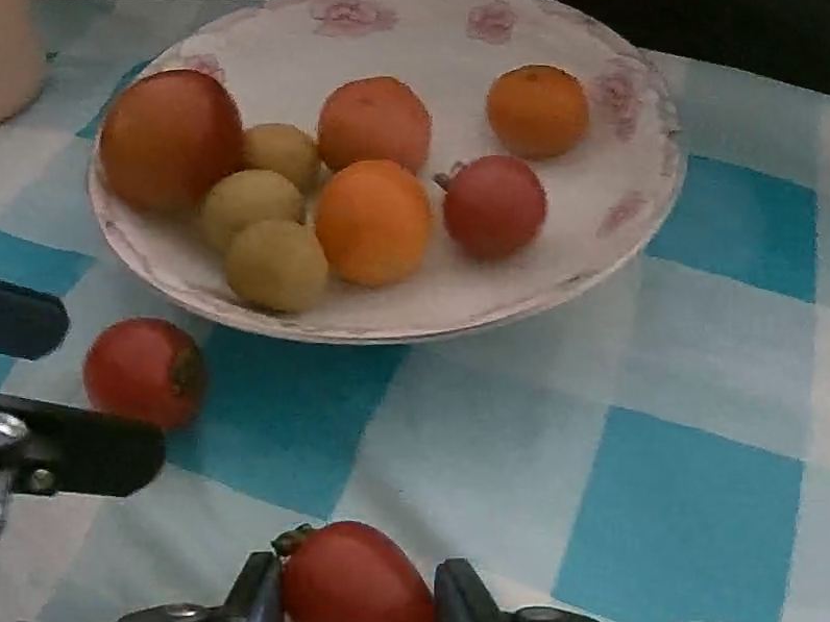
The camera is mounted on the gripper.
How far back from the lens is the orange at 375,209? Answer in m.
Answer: 0.197 metres
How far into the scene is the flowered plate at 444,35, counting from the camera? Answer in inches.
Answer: 10.6 inches
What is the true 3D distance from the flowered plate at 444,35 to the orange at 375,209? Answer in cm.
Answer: 11.8 centimetres
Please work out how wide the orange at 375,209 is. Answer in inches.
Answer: 1.2 inches
